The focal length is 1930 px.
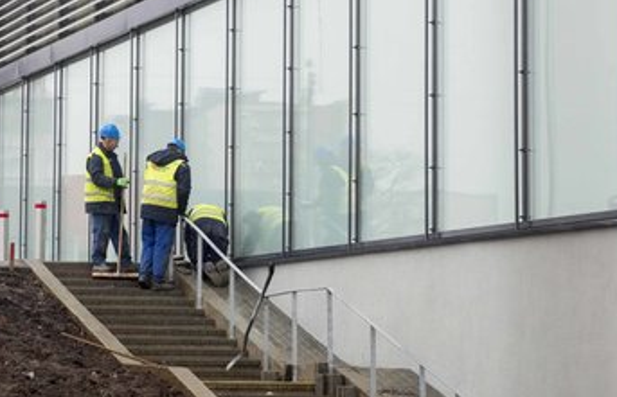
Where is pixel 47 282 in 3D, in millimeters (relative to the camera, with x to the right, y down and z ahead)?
(-3370, 1095, 24909)

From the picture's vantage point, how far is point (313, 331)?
2458 cm

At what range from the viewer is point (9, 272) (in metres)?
25.5

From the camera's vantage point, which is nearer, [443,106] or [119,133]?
[443,106]

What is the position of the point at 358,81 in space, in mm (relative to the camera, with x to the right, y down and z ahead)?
(632, -1470, 24362)

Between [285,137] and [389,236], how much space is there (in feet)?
11.2

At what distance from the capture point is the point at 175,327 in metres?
23.9

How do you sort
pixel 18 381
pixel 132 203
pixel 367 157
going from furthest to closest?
1. pixel 132 203
2. pixel 367 157
3. pixel 18 381

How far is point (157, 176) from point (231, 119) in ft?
9.32

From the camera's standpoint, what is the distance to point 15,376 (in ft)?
67.7

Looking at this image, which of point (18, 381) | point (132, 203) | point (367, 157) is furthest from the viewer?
point (132, 203)

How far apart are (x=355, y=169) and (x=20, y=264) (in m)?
4.98

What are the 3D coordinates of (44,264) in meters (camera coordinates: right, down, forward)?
(-3.57, 0.90, 26.02)

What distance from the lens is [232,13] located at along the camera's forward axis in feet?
91.6

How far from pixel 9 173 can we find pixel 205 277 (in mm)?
11493

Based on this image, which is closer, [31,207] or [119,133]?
[119,133]

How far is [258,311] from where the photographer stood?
899 inches

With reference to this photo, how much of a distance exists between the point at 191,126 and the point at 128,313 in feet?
18.0

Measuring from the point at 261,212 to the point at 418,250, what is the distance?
463 centimetres

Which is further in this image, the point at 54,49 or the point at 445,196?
the point at 54,49

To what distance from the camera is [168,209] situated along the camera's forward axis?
2510 cm

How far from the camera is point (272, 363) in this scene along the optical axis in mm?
22587

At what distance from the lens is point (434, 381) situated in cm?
2191
